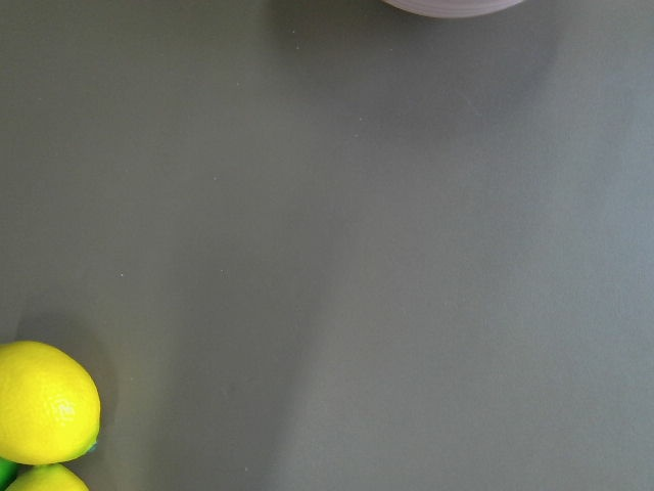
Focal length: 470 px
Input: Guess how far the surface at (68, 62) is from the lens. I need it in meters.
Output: 0.338 m
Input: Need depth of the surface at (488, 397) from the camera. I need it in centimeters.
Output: 31.9 cm
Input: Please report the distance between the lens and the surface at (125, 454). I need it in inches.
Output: 13.1 in
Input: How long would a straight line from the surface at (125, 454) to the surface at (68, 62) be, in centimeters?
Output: 28.2 cm
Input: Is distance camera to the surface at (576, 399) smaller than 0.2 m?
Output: No
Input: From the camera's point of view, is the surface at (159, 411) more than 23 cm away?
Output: Yes
